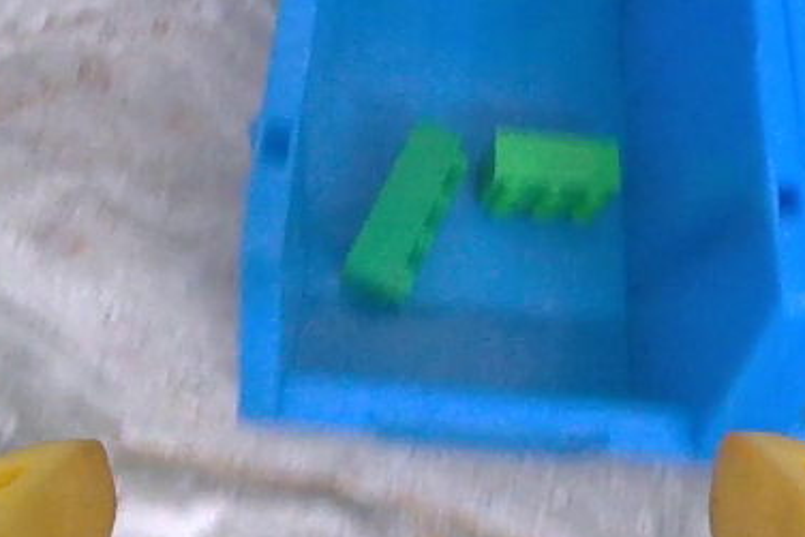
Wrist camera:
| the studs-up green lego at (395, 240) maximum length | 67 millimeters |
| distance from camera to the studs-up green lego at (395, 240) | 296 millimeters |
